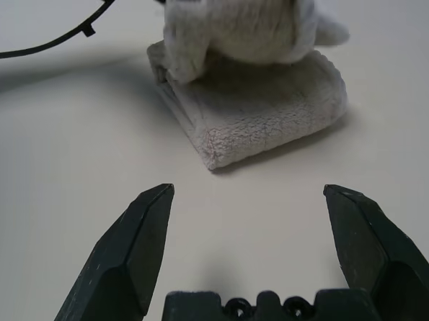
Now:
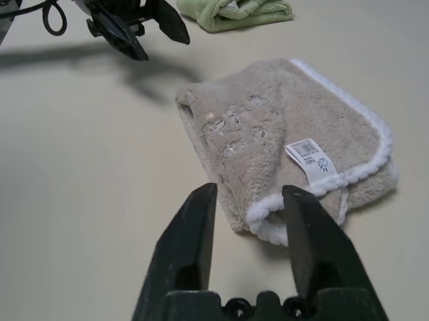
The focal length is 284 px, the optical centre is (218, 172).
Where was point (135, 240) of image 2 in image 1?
[99, 173]
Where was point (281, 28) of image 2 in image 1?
out of view
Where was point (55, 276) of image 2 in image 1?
[30, 206]
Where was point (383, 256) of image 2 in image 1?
[314, 167]
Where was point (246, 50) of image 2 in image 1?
hidden
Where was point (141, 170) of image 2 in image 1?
[102, 118]
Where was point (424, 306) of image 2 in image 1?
hidden
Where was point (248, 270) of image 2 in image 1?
[199, 186]
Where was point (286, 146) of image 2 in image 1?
moved
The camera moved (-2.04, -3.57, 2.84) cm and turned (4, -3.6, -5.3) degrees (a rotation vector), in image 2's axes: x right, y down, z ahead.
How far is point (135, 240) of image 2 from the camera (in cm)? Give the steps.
Same point in image 1: (99, 173)
Lens distortion: small
Corrected for the turn = (99, 173) rotated by (-4, 3.6, 5.3) degrees = (119, 183)
Shift in y = 183 − 240 = -57 px
Pixels from centre = 183 − 172 = 11 px
Depth = (focal length × move down − pixels from centre × move ahead) / shift = (284 × (-3.57) − 11 × 2.84) / (-57) = (-1013.88 − 31.24) / (-57) = -1045.12 / (-57) = 18.3 cm
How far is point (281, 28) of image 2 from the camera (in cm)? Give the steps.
Same point in image 1: out of view, so can't triangulate
Depth by eye ≈ 46.5 cm
